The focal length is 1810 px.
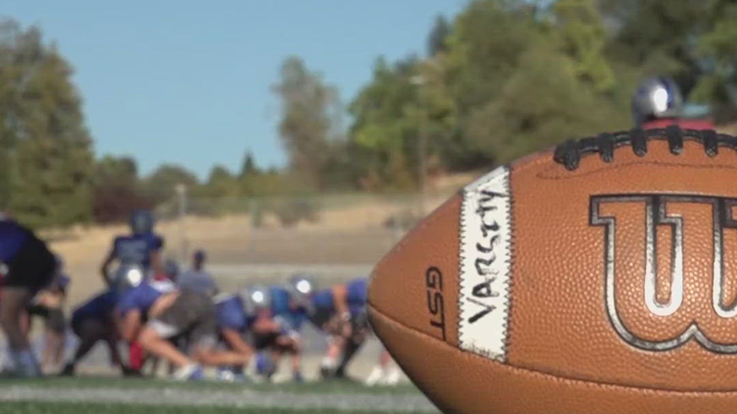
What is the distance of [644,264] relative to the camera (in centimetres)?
502

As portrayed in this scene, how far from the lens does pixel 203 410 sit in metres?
9.66

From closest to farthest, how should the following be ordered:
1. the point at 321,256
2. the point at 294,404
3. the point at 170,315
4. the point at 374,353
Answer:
the point at 294,404, the point at 170,315, the point at 374,353, the point at 321,256

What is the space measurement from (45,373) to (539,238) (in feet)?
45.0

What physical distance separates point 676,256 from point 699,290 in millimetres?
115

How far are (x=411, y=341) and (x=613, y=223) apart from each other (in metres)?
0.72

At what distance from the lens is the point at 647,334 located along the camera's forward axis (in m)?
5.03

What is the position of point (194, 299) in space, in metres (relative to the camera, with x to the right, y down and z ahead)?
(-1.68, 0.89, 17.50)

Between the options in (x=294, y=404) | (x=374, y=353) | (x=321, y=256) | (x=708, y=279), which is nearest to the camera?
(x=708, y=279)

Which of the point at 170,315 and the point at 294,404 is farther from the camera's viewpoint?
the point at 170,315

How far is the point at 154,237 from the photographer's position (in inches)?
696

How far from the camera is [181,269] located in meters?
27.6

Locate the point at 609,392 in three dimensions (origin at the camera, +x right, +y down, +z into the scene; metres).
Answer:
(0.68, 0.52, 5.10)

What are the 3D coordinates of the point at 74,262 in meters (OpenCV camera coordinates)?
(-9.00, 1.71, 55.35)

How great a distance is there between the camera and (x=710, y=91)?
74.8m

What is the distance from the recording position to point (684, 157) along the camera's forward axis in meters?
5.28

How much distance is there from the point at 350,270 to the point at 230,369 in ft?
71.3

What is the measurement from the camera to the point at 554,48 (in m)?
78.9

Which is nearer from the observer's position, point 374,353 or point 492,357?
point 492,357

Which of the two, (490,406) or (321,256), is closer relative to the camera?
(490,406)

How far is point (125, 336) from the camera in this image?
683 inches

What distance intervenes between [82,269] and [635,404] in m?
46.6

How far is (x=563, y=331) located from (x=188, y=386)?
9.32 meters
